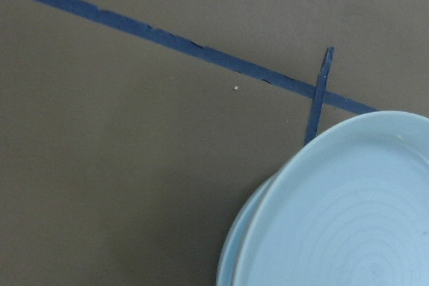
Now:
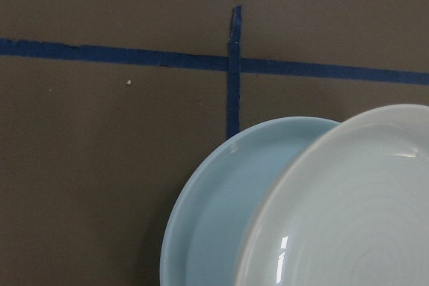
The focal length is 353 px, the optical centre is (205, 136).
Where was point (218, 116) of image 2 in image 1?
[299, 135]
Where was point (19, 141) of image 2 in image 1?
[136, 116]
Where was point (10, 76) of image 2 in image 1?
[142, 57]
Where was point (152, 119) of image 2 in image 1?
[247, 124]
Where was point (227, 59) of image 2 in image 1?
[315, 88]
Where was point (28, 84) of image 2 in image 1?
[155, 68]
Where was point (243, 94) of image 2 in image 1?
[321, 122]
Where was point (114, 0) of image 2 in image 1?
[239, 16]
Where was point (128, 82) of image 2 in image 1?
[235, 88]
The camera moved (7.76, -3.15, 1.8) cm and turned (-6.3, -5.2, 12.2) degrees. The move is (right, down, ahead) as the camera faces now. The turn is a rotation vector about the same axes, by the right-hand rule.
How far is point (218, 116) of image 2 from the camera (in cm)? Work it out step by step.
In image 1: (299, 135)
Lens distortion: small
Without the rotation = (299, 135) rotated by (6.3, 5.2, -12.2) degrees = (328, 72)
Shift in x = 328 − 218 = 110 px
Pixels from centre = 328 − 205 = 123 px
Depth = (focal length × move right − pixels from centre × move ahead) / shift = (353 × 7.76 − 123 × 1.8) / 110 = (2739.28 − 221.4) / 110 = 2517.88 / 110 = 22.9 cm
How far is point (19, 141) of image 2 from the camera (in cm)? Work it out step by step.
In image 1: (136, 116)
Lens distortion: small
Without the rotation = (136, 116) rotated by (6.3, 5.2, -12.2) degrees = (161, 89)
Shift in x = 161 − 19 = 142 px
Pixels from centre = 161 − 205 = -44 px
Depth = (focal length × move right − pixels from centre × move ahead) / shift = (353 × 7.76 − (-44) × 1.8) / 142 = (2739.28 − (-79.2)) / 142 = 2818.48 / 142 = 19.8 cm
